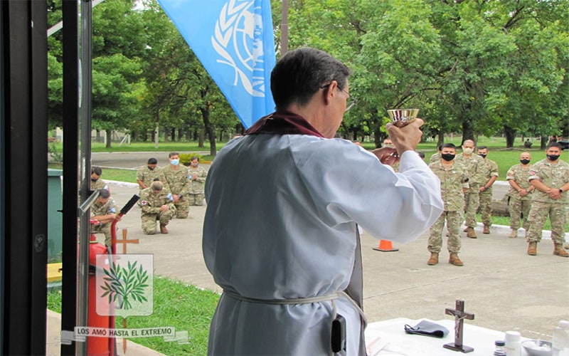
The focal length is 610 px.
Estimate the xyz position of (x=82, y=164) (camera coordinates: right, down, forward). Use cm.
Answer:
(-69, -5, 207)

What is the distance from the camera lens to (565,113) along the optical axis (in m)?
19.9

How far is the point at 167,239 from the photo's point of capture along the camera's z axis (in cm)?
1123

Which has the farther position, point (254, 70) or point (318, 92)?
point (254, 70)

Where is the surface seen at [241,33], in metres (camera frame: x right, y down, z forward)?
(-0.27, -0.89, 3.76)

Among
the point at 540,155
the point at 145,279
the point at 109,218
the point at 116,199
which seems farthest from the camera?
the point at 540,155

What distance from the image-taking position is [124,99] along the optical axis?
25.6 m

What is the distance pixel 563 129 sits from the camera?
40.2 m

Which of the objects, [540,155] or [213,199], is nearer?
[213,199]

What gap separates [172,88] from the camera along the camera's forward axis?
34000mm

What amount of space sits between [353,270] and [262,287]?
306 mm

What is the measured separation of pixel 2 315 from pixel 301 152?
1041 millimetres

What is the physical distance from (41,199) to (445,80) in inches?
731

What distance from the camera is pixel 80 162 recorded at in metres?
2.02

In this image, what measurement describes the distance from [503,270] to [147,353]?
5.90m

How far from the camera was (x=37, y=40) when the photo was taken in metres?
1.85

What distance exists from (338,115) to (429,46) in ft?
56.1

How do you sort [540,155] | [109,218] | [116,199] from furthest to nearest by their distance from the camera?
[540,155] → [116,199] → [109,218]

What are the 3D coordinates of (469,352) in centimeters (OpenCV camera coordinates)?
(99, 94, 327)

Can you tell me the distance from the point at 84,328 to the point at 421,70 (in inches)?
700

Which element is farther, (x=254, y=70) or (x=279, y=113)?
(x=254, y=70)

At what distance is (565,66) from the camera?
20469mm

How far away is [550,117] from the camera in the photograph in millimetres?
20688
